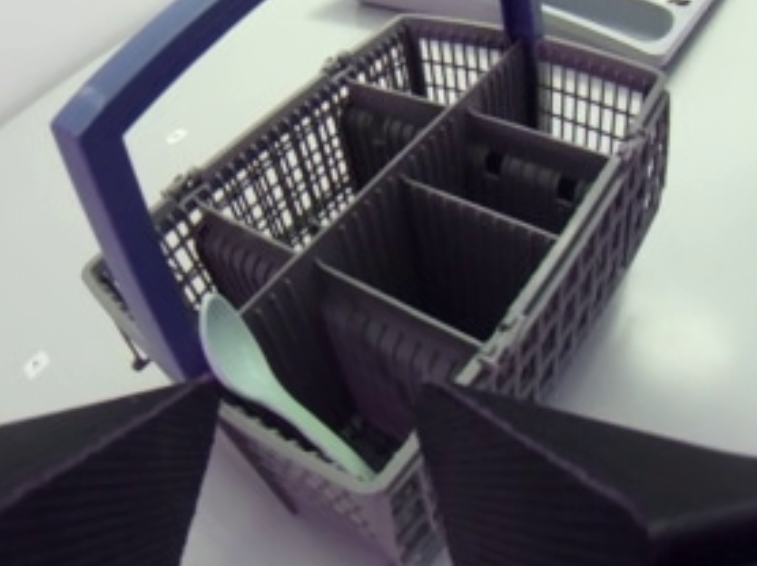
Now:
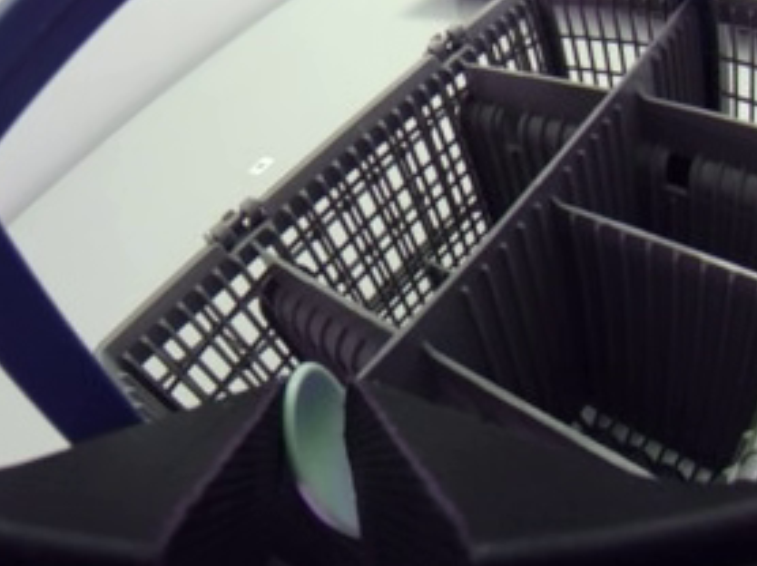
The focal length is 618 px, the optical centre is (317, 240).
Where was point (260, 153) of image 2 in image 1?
[175, 125]
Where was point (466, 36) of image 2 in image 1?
[351, 59]
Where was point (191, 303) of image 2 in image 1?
[151, 238]
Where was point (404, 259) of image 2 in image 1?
[298, 214]
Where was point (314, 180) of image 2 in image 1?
[238, 157]
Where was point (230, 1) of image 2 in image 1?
out of view
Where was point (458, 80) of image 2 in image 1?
[342, 91]
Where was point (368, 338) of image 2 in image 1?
[275, 260]
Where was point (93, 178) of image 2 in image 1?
[20, 140]
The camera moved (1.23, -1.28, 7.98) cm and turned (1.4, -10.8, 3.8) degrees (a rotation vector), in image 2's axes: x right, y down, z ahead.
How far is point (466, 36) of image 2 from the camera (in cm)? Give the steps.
In image 1: (351, 59)
Lens distortion: too large to triangulate
Depth ~ 20.9 cm
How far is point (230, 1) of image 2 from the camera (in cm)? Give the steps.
In image 1: out of view, so can't triangulate
Depth ~ 68.9 cm
